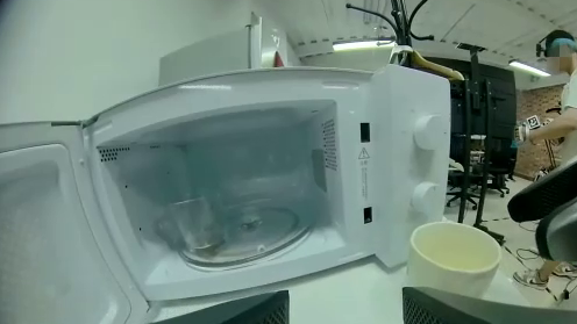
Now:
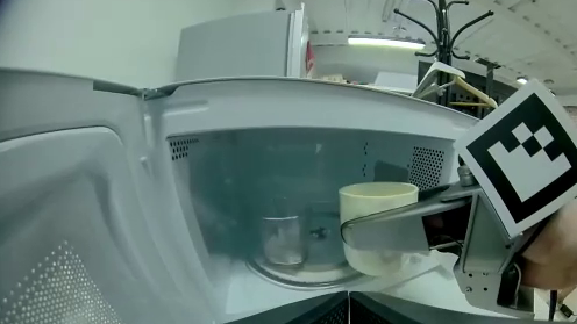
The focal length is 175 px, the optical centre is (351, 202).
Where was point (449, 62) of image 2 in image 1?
[409, 43]
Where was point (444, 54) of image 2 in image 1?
[403, 37]
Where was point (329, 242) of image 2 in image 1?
[256, 232]
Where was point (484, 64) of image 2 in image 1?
[467, 49]
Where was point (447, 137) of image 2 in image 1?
[319, 99]
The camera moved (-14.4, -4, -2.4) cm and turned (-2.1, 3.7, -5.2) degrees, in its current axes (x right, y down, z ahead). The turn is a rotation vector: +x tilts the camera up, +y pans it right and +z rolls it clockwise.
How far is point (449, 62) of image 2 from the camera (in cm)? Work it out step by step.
Same point in image 1: (409, 43)
Lens distortion: too large to triangulate
Depth: about 51.3 cm
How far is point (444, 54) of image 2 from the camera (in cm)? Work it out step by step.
Same point in image 1: (403, 37)
Lens distortion: too large to triangulate
Depth: about 50.6 cm
